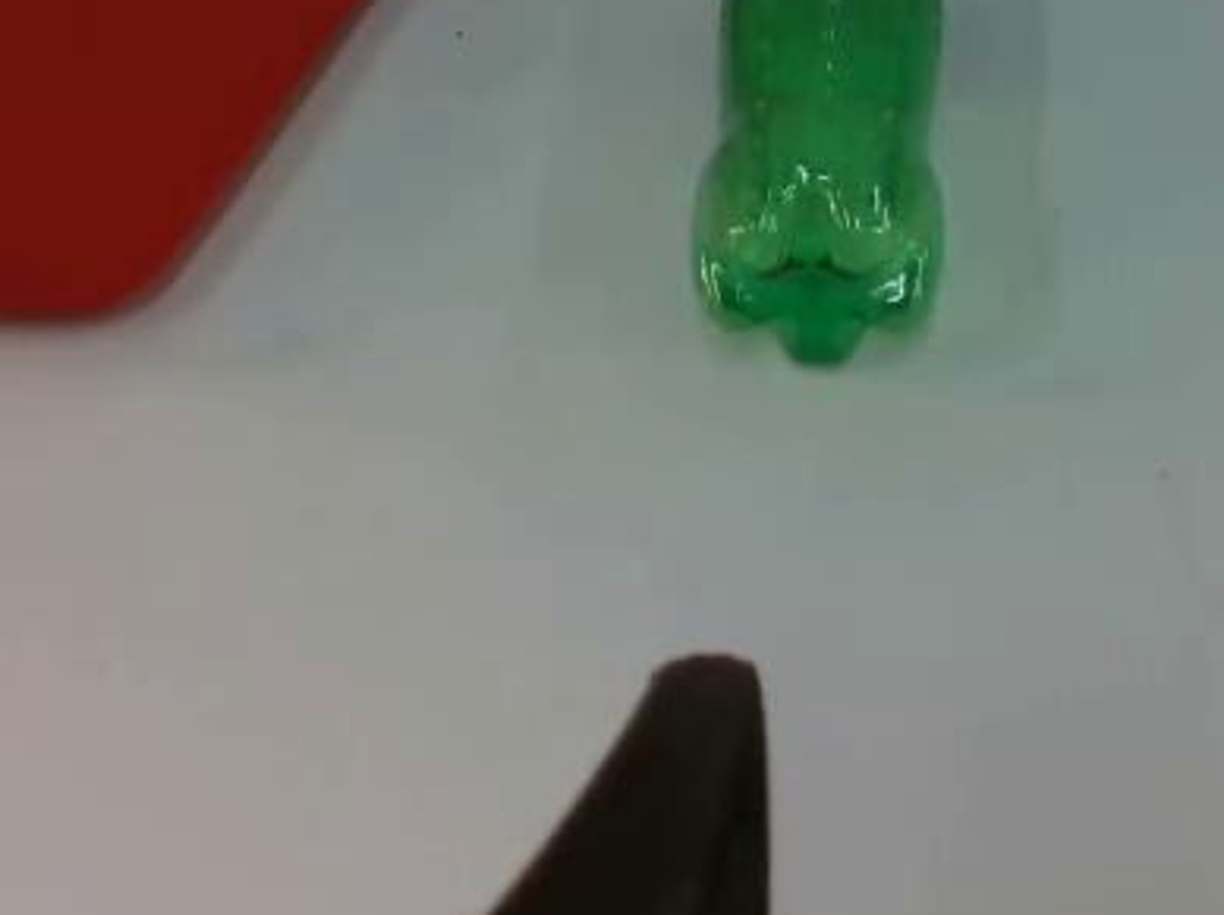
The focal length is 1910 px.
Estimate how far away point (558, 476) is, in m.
0.46
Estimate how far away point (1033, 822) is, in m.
0.41
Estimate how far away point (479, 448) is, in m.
0.47
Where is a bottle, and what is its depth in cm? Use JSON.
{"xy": [822, 209], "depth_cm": 45.0}
